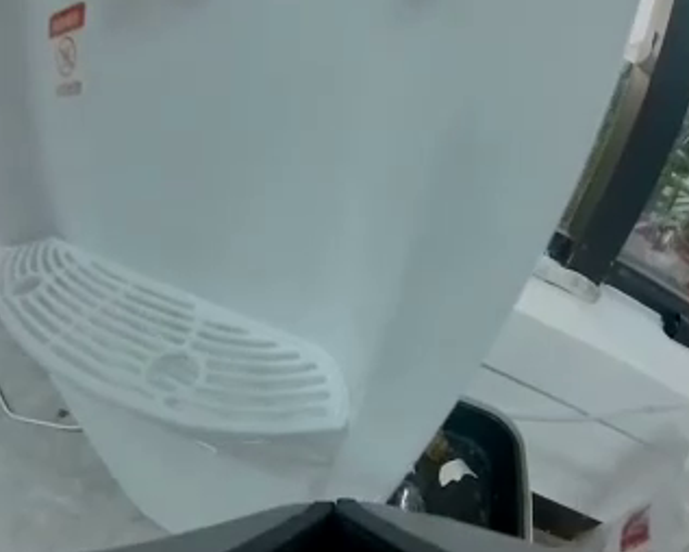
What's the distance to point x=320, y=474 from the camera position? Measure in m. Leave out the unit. 0.120
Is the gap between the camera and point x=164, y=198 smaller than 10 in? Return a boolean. true
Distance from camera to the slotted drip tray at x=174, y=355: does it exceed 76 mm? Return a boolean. true
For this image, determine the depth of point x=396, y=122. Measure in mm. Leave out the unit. 79
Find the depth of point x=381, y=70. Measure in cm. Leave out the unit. 7.6
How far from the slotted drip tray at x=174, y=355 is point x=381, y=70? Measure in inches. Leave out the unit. 4.5
